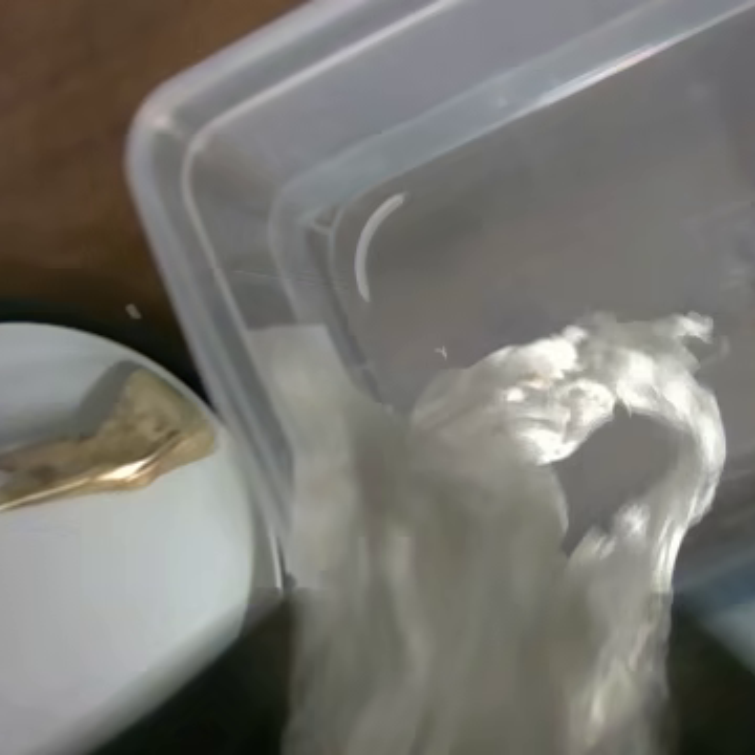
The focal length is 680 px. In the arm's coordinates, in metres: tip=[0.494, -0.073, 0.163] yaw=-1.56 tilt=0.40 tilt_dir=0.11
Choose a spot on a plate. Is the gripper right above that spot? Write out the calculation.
Plate: pixel (9, 630)
Going straight down, the gripper lands at: (497, 460)
Gap right in the image ≈ -0.190 m
Gap up in the image ≈ -0.070 m
Image right, in the arm's axes = (cos(yaw), sin(yaw)) = (cos(-1.56), sin(-1.56)) = (0.011, -1.000)
Image up, in the arm's axes = (-sin(yaw), cos(yaw)) = (1.000, 0.011)
Move = gap right × image right + gap up × image up = -0.190 × (0.011, -1.000) + (-0.070) × (1.000, 0.011) = (-0.072, 0.189) m
Goal = tip + move = (0.494, -0.073) + (-0.072, 0.189) = (0.422, 0.116) m
Distance to move = √((-0.072)² + 0.189²) = 0.202 m
Lined up (within 0.02 m)? 0.202 ≥ 0.02, so no
